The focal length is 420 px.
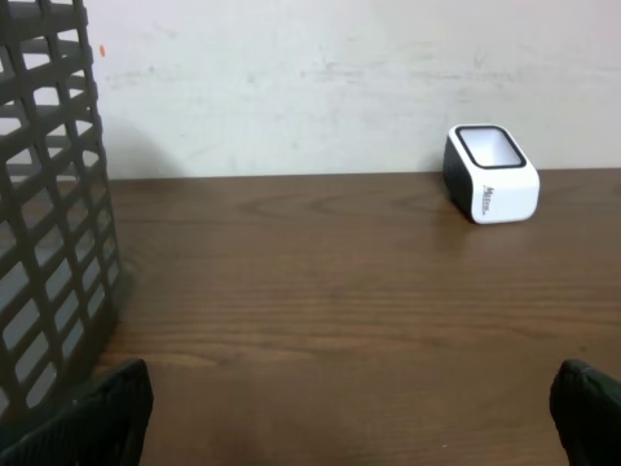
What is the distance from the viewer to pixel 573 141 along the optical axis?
61.8 cm

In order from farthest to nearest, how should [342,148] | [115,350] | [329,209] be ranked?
1. [342,148]
2. [329,209]
3. [115,350]

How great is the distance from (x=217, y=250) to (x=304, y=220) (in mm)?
108

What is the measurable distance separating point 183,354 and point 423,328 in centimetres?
19.2

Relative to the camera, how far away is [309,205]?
1.758ft

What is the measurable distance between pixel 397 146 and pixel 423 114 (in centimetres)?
5.8

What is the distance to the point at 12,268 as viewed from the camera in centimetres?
20.3

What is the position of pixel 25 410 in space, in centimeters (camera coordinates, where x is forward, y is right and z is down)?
(22.1, -14.1, 8.9)

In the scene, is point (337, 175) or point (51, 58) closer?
point (51, 58)

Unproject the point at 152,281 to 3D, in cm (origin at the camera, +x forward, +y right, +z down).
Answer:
(40.7, -14.7, 4.5)

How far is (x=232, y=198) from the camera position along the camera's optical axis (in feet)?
1.809

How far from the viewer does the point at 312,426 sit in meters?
0.273

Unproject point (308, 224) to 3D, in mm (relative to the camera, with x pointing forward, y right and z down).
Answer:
(493, -1, -10)

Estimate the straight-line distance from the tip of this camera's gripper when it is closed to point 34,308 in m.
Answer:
0.193

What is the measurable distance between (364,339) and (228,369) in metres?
0.106

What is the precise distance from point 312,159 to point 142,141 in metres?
0.227

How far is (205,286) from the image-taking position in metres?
0.398

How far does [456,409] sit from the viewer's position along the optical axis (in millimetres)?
277

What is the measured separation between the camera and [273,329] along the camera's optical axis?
0.349 m

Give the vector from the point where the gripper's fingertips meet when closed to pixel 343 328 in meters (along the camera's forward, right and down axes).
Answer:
(0.253, 0.020, 0.045)

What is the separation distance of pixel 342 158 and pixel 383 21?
18.7cm

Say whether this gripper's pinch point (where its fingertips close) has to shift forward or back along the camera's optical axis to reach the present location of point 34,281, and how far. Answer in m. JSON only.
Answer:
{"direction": "forward", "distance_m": 0.124}

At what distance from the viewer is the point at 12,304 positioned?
20.4 centimetres

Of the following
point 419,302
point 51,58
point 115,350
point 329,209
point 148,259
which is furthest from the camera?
point 329,209

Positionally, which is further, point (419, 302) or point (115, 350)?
point (419, 302)

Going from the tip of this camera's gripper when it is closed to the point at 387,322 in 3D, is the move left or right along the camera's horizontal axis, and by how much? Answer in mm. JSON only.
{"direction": "right", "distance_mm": 57}

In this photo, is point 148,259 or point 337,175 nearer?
point 148,259
